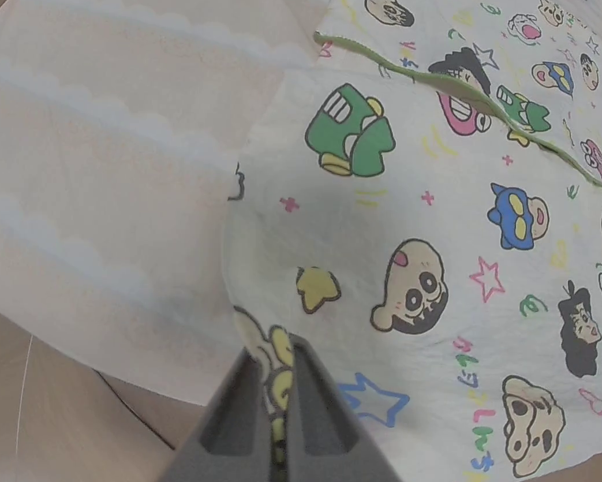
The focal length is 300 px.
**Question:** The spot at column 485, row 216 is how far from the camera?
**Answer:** approximately 15.8 centimeters

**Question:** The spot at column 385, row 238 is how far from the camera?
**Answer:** approximately 13.7 centimeters

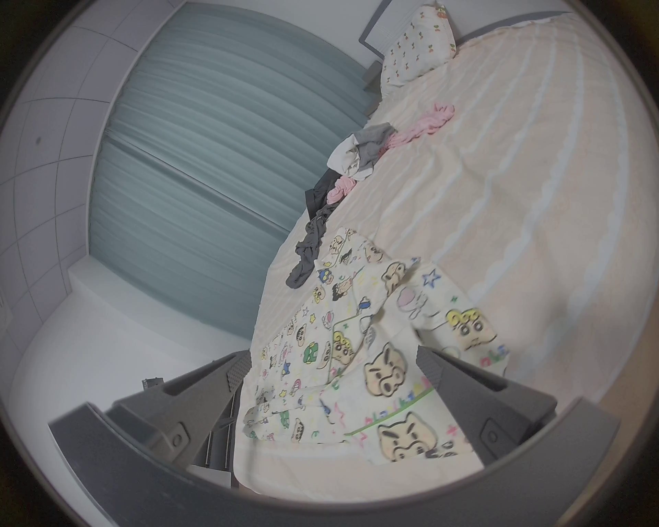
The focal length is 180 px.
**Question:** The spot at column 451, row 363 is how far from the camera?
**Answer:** approximately 6.1 centimeters

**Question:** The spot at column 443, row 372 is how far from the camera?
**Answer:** approximately 6.2 centimeters

